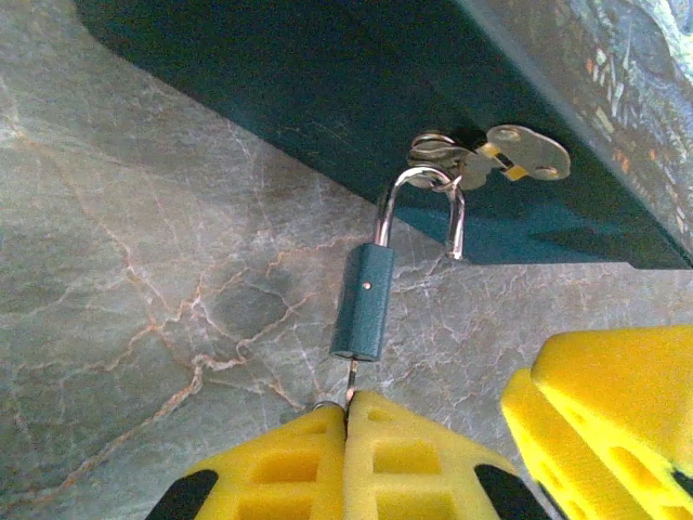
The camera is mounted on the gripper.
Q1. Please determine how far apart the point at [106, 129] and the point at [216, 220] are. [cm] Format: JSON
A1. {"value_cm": 3.3}

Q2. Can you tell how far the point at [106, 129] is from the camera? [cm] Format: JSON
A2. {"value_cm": 9.8}

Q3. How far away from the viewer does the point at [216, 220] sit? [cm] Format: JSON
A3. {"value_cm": 11.3}

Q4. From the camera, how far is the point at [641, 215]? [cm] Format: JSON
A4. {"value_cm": 9.8}

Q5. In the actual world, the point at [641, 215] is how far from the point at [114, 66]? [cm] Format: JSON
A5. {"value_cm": 12.8}

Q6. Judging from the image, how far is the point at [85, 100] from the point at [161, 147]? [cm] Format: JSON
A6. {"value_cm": 1.9}

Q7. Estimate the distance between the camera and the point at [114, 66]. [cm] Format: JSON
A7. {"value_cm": 9.9}

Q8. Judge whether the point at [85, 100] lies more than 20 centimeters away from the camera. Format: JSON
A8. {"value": false}

